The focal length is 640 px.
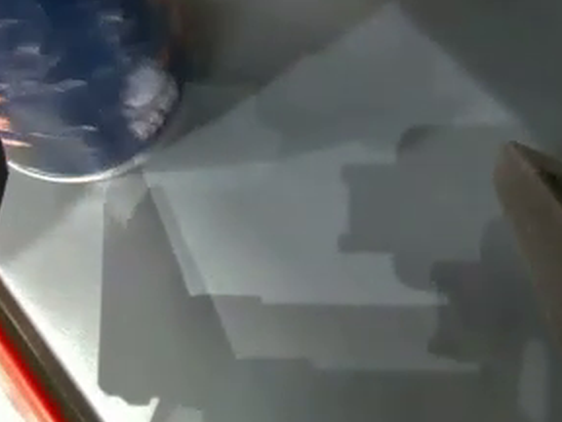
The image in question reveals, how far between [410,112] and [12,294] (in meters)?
0.130

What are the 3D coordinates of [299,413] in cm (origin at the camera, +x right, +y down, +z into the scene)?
(0.4, 5.4, 17.6)

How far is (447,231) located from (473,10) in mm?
73

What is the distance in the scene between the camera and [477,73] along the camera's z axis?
0.203m

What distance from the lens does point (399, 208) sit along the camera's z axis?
192 mm

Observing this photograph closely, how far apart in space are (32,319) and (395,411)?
10.4 centimetres

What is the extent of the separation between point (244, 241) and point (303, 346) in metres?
0.034

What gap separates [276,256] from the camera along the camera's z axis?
0.186 metres

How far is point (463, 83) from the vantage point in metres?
0.202

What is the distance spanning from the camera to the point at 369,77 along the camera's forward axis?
0.201m

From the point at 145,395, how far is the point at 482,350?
0.307ft

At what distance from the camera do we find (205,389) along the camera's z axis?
17.6cm

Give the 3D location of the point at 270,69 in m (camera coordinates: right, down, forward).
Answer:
(-0.004, -0.045, 0.199)

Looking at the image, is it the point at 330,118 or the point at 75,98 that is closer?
the point at 75,98

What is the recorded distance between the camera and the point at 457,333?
0.606ft

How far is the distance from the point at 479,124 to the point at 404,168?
27mm

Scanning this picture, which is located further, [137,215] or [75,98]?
[137,215]

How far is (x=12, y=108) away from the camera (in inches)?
5.08

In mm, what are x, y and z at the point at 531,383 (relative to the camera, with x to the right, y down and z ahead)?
(67, 47, 183)

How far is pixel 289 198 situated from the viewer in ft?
0.624

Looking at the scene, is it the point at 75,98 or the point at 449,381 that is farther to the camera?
the point at 449,381
